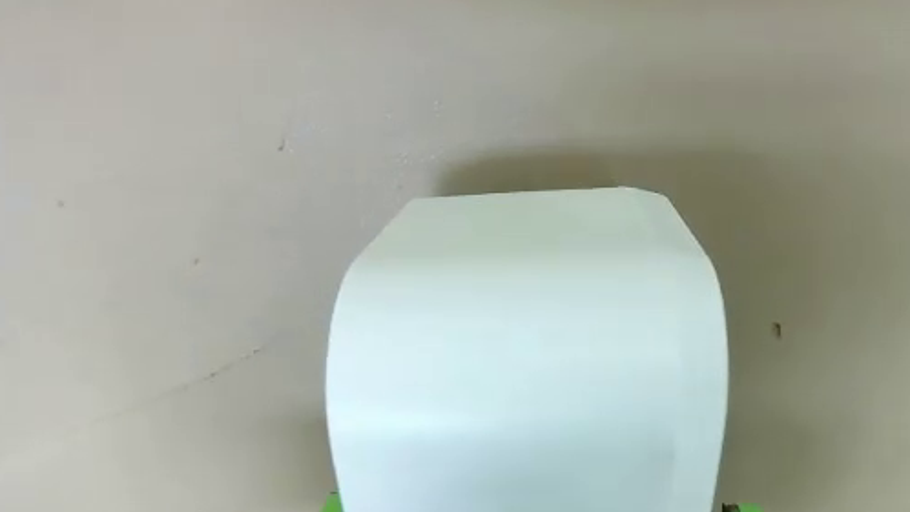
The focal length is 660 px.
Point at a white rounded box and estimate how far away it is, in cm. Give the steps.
Location: (529, 409)
Edge pixels: (332, 458), (718, 461)
Size in pixels = √((718 - 332)² + (461 - 458)²) = 386 px
Actual size ≈ 4.8 cm
Depth = focal length · actual size / size in pixels = 660 · 4.8 / 386 = 8.2 cm
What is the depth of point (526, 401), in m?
0.075
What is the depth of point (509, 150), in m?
0.126
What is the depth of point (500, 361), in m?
0.075
